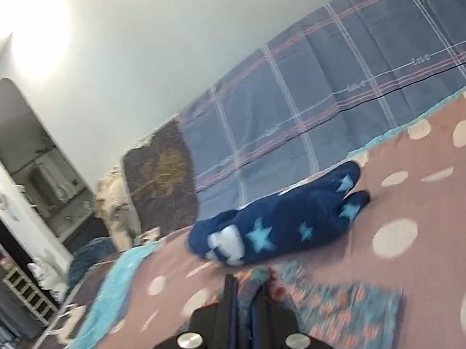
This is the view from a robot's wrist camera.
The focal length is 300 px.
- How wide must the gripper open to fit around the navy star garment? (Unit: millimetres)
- 105 millimetres
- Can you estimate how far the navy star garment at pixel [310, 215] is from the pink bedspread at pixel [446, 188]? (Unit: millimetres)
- 216 millimetres
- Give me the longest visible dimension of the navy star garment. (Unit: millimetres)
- 357 millimetres
